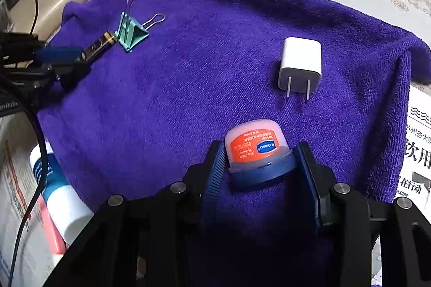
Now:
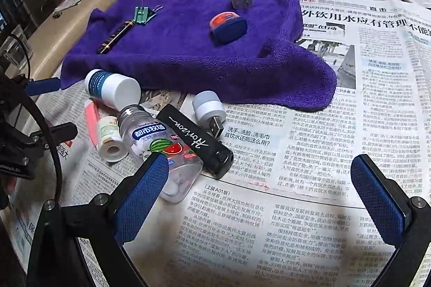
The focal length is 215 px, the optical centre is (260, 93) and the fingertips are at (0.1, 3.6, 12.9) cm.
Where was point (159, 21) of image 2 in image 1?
[148, 56]
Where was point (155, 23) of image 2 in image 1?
[143, 56]
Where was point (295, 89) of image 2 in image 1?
out of view
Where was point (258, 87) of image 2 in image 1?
out of view
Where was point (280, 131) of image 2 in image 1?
out of view
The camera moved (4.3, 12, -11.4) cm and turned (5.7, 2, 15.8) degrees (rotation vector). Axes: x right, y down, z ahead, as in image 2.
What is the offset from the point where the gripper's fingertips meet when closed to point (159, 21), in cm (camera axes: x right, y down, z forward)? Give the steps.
Same point in image 1: (148, 56)
Lens distortion: too large to triangulate
Estimated depth: about 28.1 cm
Right of the camera: about -14.9 cm
Down from the camera: about -10.7 cm
Offset = (right, down, depth) - fingertips = (-14.9, -10.7, 28.1) - (0.1, 3.6, 12.9) = (-15.0, -14.3, 15.2) cm
Would closing now pinch that exact spot? no
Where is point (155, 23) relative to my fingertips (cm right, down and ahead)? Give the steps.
Same point in image 1: (143, 56)
Lens distortion: too large to triangulate
Estimated depth: about 28.1 cm
Right of the camera: about -15.6 cm
Down from the camera: about -10.6 cm
Offset = (right, down, depth) - fingertips = (-15.6, -10.6, 28.1) - (0.1, 3.6, 12.9) = (-15.7, -14.2, 15.2) cm
Would closing now pinch that exact spot? no
